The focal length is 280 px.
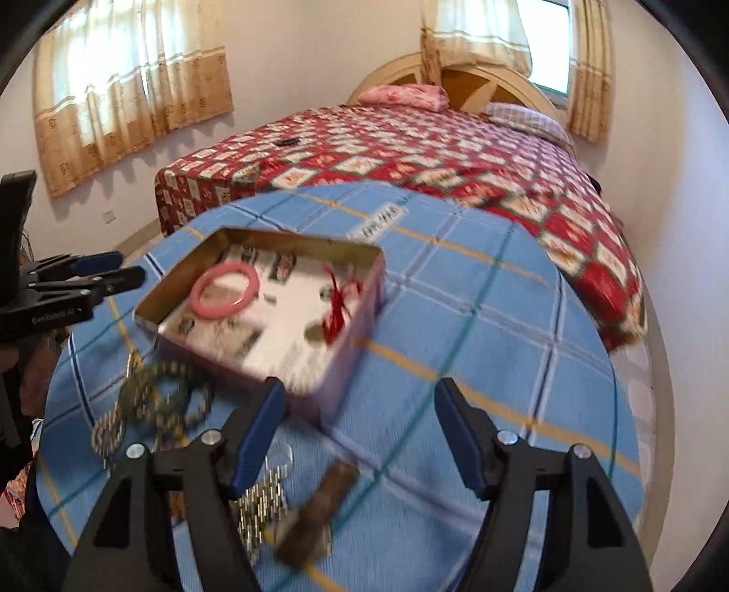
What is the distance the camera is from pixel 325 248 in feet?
0.866

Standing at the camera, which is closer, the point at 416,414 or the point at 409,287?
the point at 416,414

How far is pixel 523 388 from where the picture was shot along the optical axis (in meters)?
0.176

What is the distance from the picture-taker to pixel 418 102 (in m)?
1.440

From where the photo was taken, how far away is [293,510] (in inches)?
5.22

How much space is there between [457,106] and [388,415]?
2.319 meters

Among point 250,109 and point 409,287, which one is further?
point 250,109

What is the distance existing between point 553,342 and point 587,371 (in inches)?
1.70

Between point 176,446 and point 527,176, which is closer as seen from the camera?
point 176,446

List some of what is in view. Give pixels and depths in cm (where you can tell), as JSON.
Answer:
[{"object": "pink bangle", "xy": [226, 291]}, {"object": "blue plaid cloth", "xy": [479, 318], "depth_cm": 22.6}, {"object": "red patterned cover", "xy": [433, 154], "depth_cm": 60.4}, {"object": "red tasselled thread", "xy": [339, 305]}]

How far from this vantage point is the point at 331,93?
2055 millimetres

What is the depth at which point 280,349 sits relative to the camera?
0.726 feet

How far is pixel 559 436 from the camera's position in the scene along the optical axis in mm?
142

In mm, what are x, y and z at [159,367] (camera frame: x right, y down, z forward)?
(-164, 47, 188)

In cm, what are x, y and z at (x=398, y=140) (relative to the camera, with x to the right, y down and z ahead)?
(13.5, -53.4, 74.9)

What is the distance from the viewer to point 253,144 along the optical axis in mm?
842

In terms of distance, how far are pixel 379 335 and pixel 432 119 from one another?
1.414 meters

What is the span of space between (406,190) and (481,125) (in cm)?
132.7
